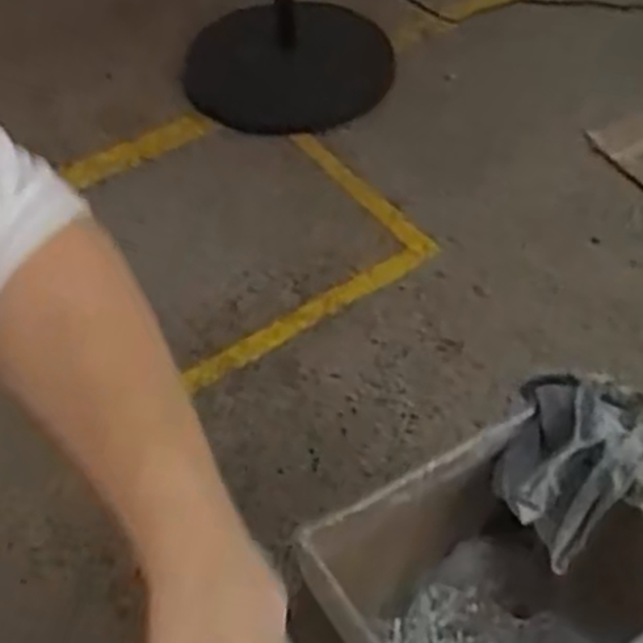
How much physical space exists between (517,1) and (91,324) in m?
2.089

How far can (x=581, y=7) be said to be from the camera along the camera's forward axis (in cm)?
216.8

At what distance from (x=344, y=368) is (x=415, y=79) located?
865 millimetres

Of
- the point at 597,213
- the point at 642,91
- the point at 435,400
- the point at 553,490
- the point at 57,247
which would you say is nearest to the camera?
the point at 57,247

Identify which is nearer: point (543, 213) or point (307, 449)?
point (307, 449)

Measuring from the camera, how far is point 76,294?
1.132 feet

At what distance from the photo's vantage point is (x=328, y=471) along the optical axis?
1423 mm

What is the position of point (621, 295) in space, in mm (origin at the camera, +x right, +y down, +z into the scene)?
(538, -46, 1584)

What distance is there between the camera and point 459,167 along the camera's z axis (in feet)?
6.228

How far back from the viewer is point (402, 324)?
150.0 cm

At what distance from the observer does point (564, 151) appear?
6.204ft

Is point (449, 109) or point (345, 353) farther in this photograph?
point (449, 109)

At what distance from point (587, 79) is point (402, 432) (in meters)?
1.067

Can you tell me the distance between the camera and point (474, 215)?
178.1 centimetres

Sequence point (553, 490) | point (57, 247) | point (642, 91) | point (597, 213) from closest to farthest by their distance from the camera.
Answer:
point (57, 247) < point (553, 490) < point (597, 213) < point (642, 91)

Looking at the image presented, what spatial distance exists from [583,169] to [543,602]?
3.368 feet

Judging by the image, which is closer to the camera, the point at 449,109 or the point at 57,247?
the point at 57,247

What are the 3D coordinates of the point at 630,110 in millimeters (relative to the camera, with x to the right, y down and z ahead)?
(668, -454, 1931)

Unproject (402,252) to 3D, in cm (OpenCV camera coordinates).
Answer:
(14.1, -12.0, 155.2)

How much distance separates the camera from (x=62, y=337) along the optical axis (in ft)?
1.141

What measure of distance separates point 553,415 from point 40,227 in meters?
0.713

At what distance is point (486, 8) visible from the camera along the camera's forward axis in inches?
86.35

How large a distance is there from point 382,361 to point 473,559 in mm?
467
